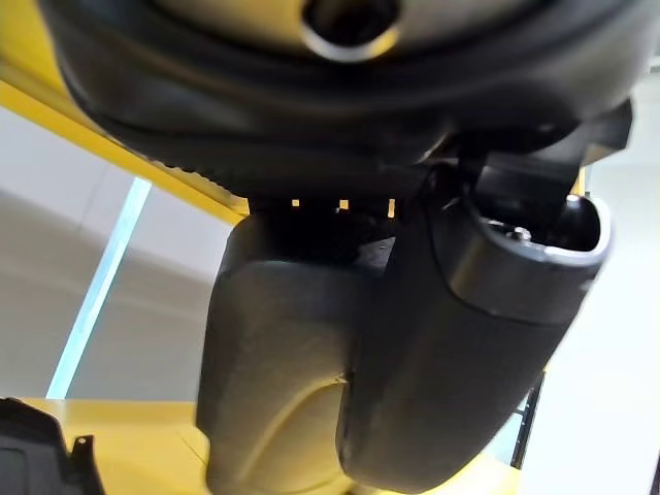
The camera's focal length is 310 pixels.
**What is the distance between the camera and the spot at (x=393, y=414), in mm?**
roughly 86 millimeters

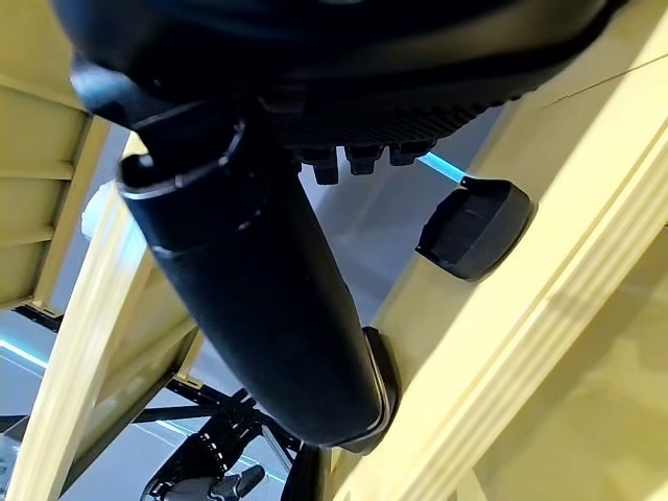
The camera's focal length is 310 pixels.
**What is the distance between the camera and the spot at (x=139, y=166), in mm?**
roughly 75 millimeters

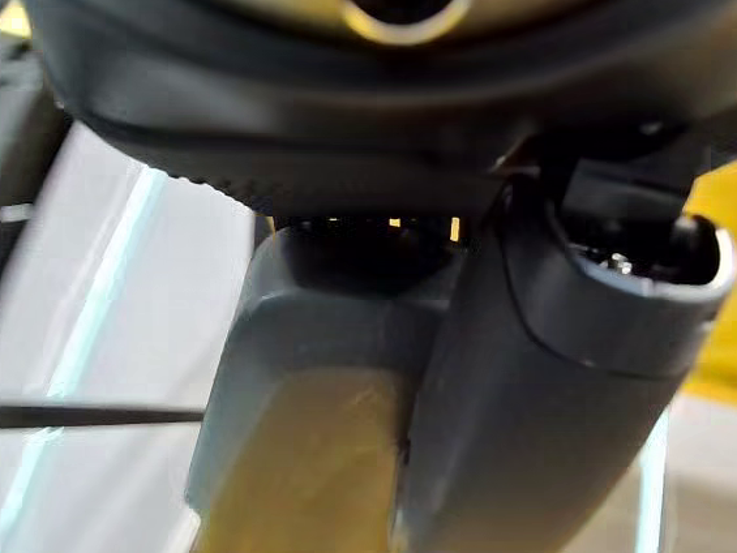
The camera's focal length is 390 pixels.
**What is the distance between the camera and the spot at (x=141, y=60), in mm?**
roughly 50 millimeters

